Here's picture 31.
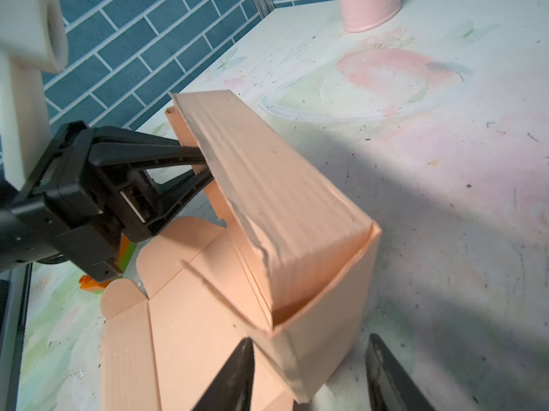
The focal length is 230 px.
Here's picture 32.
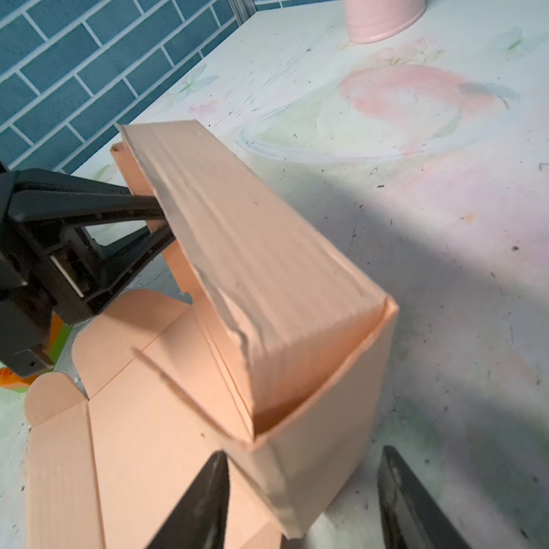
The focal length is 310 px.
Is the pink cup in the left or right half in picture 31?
Right
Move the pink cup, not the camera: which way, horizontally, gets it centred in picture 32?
Left
